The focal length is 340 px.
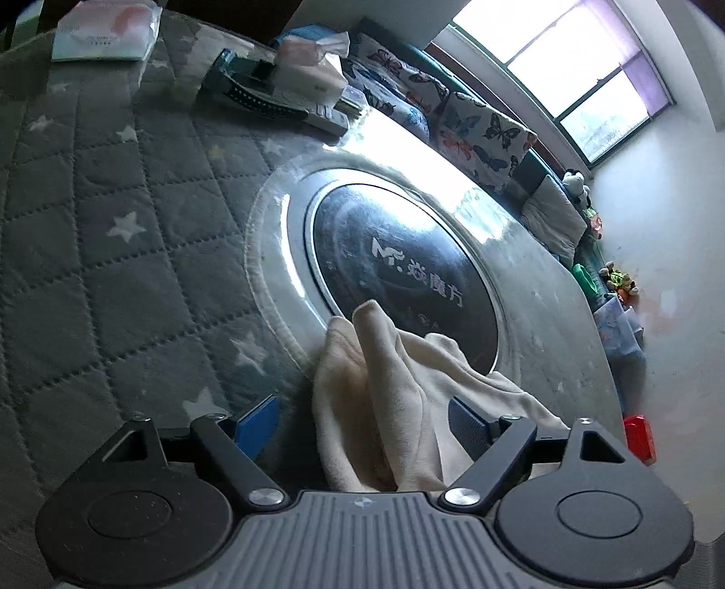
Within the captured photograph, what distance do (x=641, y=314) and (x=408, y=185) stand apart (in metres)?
2.40

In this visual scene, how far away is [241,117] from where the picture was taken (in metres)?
0.27

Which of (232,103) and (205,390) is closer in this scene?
(205,390)

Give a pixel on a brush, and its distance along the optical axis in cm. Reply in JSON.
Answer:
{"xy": [254, 97], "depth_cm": 26.6}

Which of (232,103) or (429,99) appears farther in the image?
(429,99)

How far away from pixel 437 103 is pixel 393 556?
2042 mm

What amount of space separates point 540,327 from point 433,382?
314mm

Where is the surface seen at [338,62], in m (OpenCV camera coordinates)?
(-0.035, -0.334, 0.344)

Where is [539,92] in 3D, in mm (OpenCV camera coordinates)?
(1513, -1954, 2131)

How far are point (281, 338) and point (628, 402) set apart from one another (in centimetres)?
240.5

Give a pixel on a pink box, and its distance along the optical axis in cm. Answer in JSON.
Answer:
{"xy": [308, 68], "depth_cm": 30.3}

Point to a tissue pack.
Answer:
[108,32]

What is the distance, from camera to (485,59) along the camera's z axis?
1.89m

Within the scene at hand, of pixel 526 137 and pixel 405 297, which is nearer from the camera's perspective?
pixel 405 297

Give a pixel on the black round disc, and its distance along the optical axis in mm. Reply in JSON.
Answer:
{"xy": [408, 263], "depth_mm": 312}

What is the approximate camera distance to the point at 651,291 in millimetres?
1777

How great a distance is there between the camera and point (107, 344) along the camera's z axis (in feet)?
0.41

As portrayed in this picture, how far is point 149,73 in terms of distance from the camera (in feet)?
0.72

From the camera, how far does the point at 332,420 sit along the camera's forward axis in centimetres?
15.7

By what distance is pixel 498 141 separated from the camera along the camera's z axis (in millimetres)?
1713

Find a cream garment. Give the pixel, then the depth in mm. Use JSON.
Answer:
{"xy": [385, 385], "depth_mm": 161}

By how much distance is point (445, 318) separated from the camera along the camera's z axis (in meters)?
0.30
